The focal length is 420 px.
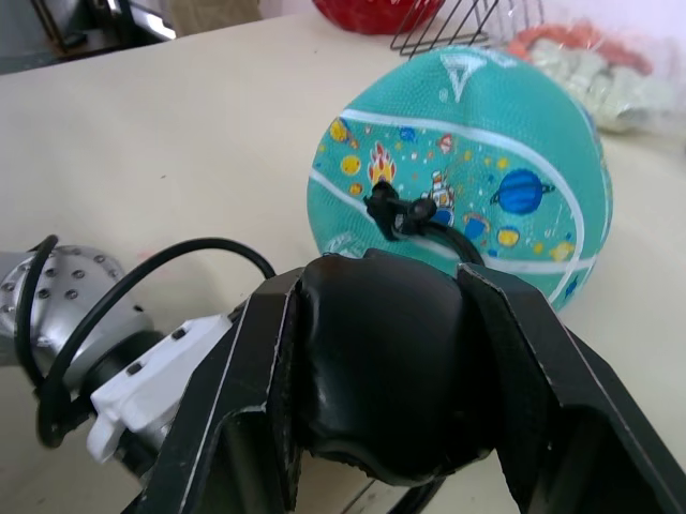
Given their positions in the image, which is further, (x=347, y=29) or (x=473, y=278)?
(x=347, y=29)

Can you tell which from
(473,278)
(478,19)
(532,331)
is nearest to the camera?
(532,331)

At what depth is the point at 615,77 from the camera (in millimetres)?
483

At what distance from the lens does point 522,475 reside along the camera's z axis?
2.53 inches

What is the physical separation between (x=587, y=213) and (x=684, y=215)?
254 millimetres

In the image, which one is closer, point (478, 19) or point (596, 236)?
point (596, 236)

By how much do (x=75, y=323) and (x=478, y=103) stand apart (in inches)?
8.76

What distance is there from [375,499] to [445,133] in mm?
186

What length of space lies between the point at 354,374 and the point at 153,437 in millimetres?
131

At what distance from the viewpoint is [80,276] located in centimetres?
21.4

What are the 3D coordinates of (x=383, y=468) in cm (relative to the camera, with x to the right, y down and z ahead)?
(0.6, 3.3, 6.5)

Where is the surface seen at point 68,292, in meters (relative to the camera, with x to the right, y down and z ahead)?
(-0.136, 0.018, 0.207)

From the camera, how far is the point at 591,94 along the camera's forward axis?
476mm

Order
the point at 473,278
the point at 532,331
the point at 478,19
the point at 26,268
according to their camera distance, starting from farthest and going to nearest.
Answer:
the point at 478,19, the point at 26,268, the point at 473,278, the point at 532,331

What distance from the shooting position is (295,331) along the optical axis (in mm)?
75

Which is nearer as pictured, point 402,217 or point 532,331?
point 532,331

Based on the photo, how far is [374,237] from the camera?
0.775ft

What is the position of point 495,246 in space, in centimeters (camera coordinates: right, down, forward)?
(7.7, -0.5, 21.0)

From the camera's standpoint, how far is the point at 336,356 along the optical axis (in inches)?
2.78

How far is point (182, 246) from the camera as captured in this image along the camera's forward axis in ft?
0.70

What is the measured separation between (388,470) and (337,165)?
201 millimetres

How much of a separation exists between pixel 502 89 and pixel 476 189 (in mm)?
53

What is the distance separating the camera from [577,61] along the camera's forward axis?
513 mm
